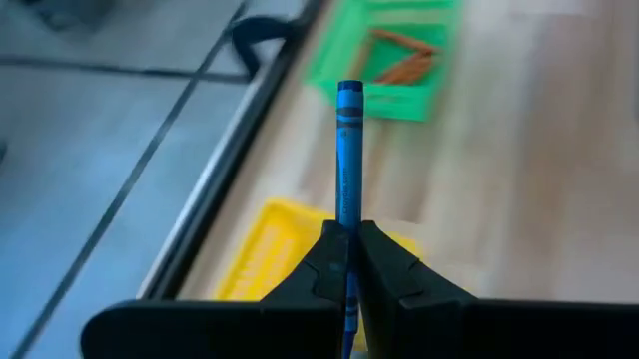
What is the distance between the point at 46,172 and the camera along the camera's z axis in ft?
6.451

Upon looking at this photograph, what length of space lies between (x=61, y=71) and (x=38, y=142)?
732 millimetres

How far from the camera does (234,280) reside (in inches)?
8.65

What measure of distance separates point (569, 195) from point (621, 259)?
4.9 centimetres

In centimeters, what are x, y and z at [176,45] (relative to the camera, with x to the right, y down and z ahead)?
(-99.7, -94.1, 220.4)

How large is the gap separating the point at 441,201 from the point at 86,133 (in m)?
2.408

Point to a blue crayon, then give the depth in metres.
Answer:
(348, 150), 0.099 metres

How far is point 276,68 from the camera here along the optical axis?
371 mm

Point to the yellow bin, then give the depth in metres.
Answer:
(265, 259), 0.244 metres

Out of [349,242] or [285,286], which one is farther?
[349,242]

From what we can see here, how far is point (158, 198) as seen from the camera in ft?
5.206

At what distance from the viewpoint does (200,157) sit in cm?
162.8

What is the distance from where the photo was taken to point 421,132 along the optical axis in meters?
0.291

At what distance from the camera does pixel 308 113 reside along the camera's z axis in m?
0.342

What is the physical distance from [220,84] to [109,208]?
0.892m

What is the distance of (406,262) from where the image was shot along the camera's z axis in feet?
0.241

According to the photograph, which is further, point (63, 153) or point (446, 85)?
point (63, 153)

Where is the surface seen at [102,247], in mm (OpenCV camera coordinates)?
(-1058, 317, 1546)

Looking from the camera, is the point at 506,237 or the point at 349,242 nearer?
the point at 349,242
